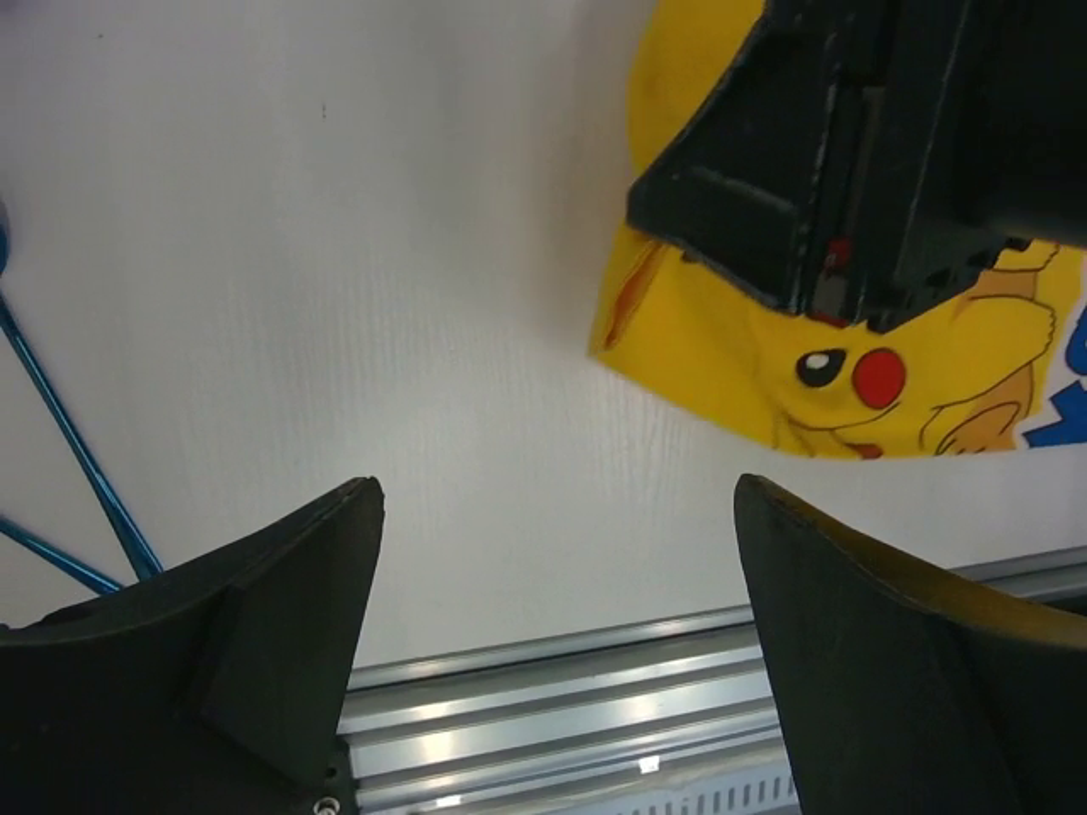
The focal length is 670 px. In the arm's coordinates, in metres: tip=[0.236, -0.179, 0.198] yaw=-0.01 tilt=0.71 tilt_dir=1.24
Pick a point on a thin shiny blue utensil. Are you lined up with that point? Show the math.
Thin shiny blue utensil: pixel (138, 550)
Where the gripper would land if it went straight down: (463, 374)
Offset right in the picture ≈ -0.154 m
Offset up in the picture ≈ -0.078 m
Picture right, in the arm's axes = (cos(yaw), sin(yaw)) = (cos(-0.01), sin(-0.01)) = (1.000, -0.010)
Picture up, in the arm's axes = (-sin(yaw), cos(yaw)) = (0.010, 1.000)
Move = offset right · picture right + offset up · picture up = -0.154 · (1.000, -0.010) + (-0.078) · (0.010, 1.000) = (-0.155, -0.076) m
New position = tip + move = (0.236, -0.179) + (-0.155, -0.076) = (0.081, -0.255) m
Distance to move = √((-0.155)² + (-0.076)²) = 0.173 m
Lined up (within 0.02 m)? 0.173 ≥ 0.02, so no
